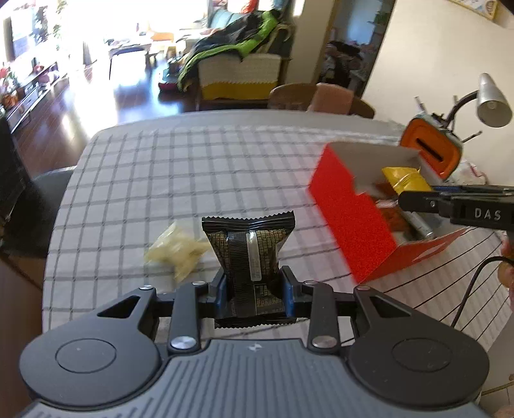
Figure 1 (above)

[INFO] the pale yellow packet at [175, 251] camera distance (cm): 28
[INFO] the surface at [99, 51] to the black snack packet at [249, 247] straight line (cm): 470
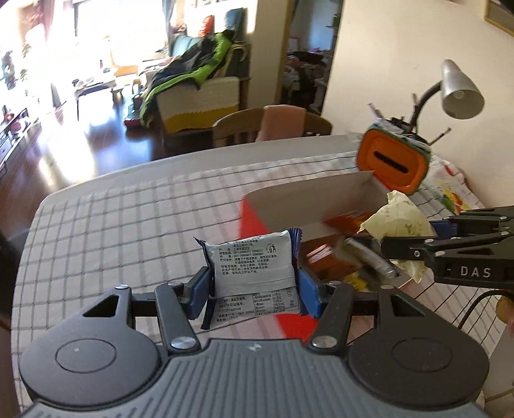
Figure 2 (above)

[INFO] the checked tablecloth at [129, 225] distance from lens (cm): 41
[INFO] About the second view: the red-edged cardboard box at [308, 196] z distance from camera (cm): 40
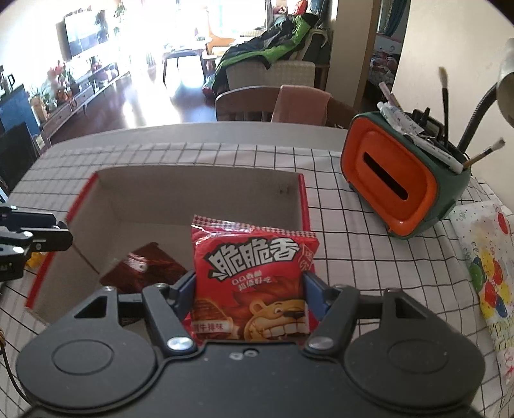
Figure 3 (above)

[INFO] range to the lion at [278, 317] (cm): 12
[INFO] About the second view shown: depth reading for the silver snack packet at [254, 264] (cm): 15
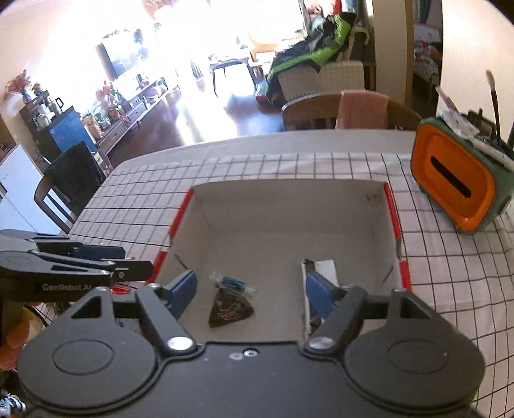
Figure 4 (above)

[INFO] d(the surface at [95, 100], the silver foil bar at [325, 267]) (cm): 326
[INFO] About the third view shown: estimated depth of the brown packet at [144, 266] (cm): 23
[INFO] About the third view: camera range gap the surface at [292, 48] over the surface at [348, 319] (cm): 139
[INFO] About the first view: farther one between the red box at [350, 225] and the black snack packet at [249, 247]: red box
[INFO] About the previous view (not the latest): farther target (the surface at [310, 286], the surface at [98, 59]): surface at [98, 59]
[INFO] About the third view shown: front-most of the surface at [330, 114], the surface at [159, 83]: surface at [330, 114]
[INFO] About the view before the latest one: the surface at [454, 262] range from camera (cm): 30
